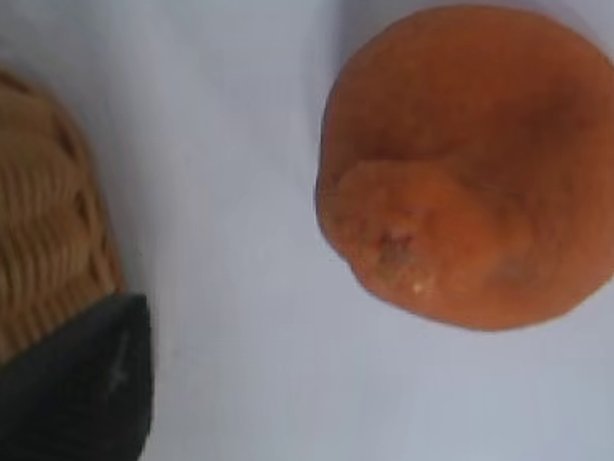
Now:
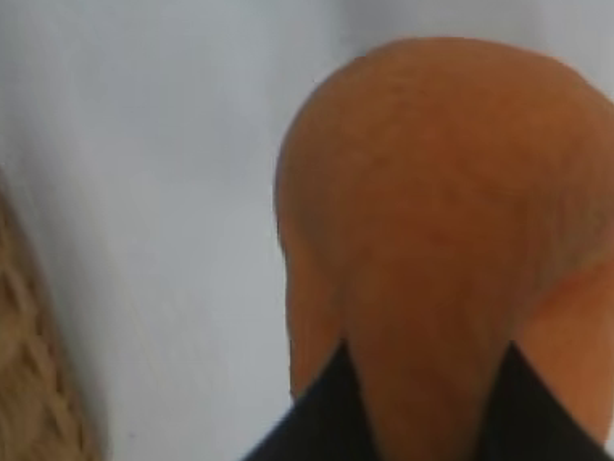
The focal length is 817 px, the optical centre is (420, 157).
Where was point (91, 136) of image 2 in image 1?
[185, 76]
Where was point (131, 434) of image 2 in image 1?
[196, 342]
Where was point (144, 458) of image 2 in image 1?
[206, 364]
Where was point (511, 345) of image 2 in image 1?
on the gripper
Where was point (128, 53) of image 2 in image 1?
[223, 6]
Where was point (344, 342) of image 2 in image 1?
on the gripper
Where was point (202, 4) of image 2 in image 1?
out of view
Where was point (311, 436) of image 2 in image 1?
on the gripper
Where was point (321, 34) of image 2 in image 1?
out of view
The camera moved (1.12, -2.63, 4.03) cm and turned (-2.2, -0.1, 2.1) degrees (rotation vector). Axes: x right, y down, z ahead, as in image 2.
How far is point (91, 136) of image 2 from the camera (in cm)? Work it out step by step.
Match in image 1: (185, 76)
Lens distortion: small
With the camera's turn undone = (185, 76) rotated by (2.2, 0.1, -2.1) degrees = (182, 53)
Parallax in x = 182 - 91 = 91 px
Pixels from centre = 182 - 420 = -238 px
Depth = (focal length * move right - pixels from centre * move ahead) / parallax = (817 * 1.12 - (-238) * 4.03) / 91 = (915.04 - (-959.14)) / 91 = 1874.18 / 91 = 20.6 cm
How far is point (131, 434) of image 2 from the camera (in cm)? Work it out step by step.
Match in image 1: (196, 342)
Lens distortion: too large to triangulate
Estimated depth ≈ 24.4 cm
